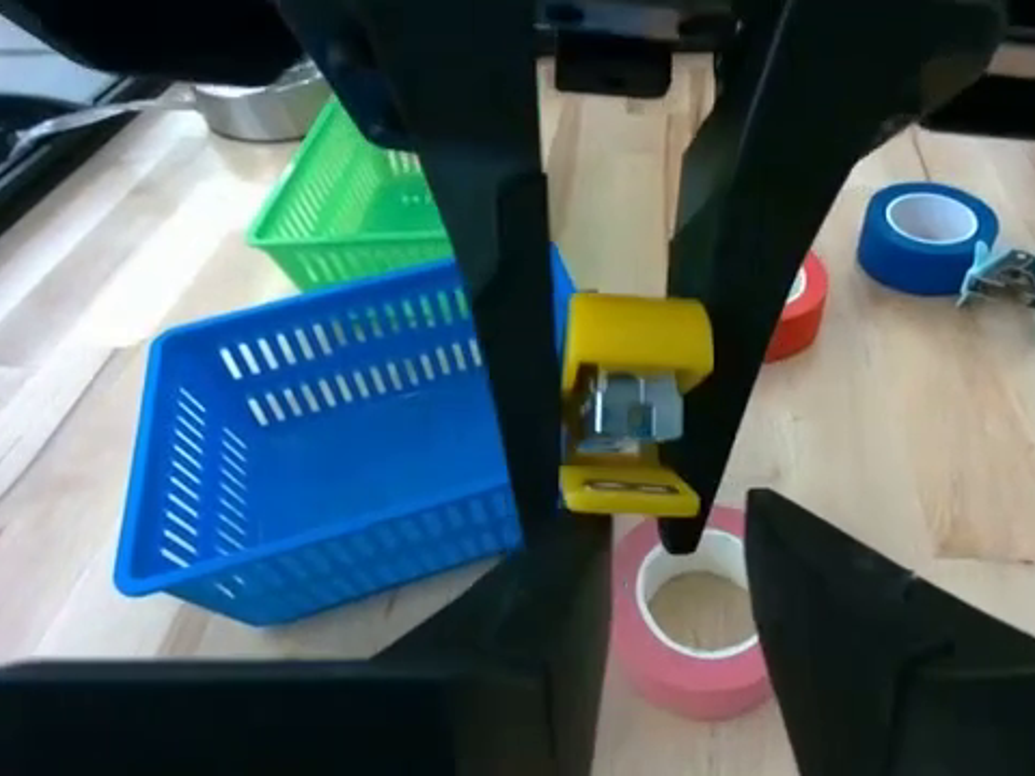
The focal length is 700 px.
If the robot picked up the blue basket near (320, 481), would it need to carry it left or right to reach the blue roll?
right
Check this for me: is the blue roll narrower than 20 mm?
no
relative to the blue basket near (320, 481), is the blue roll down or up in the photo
up
